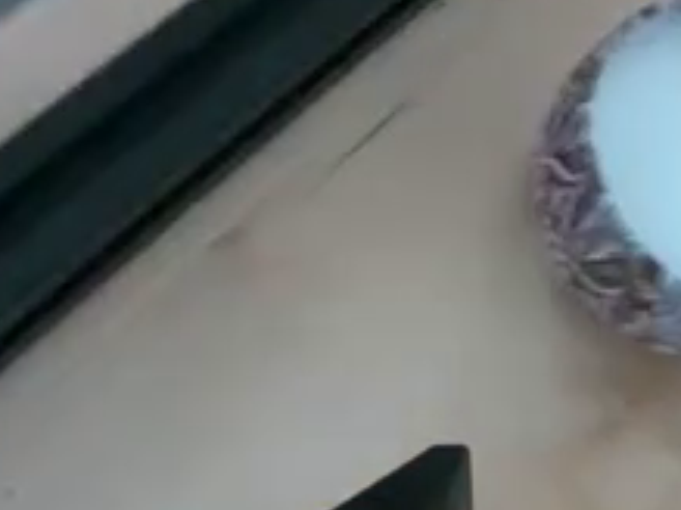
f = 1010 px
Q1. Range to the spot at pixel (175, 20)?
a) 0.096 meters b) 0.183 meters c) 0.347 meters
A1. b) 0.183 meters

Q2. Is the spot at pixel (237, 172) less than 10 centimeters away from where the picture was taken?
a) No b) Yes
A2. a) No

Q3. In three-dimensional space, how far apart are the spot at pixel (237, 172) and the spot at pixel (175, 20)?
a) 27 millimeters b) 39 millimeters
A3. a) 27 millimeters

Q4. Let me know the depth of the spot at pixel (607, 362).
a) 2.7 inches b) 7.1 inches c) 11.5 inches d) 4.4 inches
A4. b) 7.1 inches

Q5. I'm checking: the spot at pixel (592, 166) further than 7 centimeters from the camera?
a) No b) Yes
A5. b) Yes

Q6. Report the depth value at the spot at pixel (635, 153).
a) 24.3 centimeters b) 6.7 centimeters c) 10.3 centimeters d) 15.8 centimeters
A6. d) 15.8 centimeters

